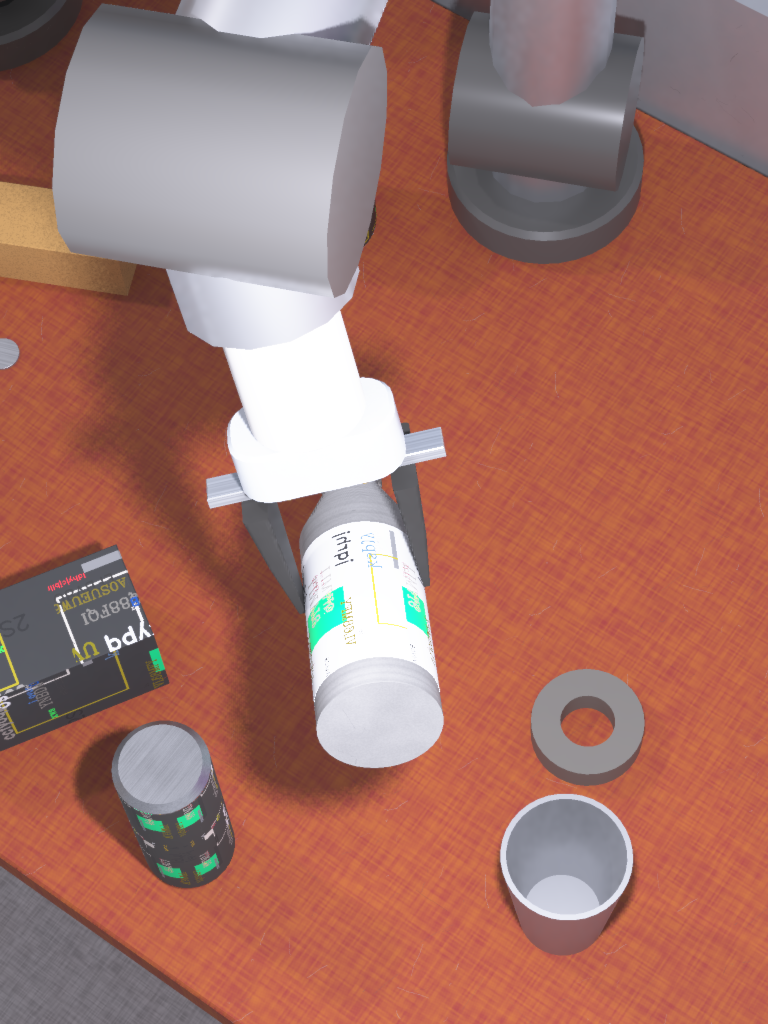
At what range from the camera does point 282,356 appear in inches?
36.67

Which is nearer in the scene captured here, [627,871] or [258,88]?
[258,88]

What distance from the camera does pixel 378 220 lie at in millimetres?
1528

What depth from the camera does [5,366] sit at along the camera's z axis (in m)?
1.486

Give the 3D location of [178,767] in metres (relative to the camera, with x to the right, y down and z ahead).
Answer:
(-0.109, 0.135, 1.213)

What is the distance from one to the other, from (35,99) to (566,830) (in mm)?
659

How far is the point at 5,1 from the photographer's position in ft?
5.176

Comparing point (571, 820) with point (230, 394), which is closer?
point (571, 820)

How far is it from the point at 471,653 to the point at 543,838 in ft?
0.503

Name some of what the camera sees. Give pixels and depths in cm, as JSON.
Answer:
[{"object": "can", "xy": [174, 803], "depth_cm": 120.5}]

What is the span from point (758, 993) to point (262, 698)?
336mm

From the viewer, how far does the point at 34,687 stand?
131.2cm

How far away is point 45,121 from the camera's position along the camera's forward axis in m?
1.578

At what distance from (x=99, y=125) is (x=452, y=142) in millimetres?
608

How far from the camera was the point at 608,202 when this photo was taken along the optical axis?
148.4 cm

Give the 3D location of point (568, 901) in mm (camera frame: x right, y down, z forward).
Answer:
(105, 222, 1304)

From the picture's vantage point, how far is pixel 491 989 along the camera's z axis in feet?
4.222

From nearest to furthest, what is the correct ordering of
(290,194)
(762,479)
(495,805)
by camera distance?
(290,194), (495,805), (762,479)
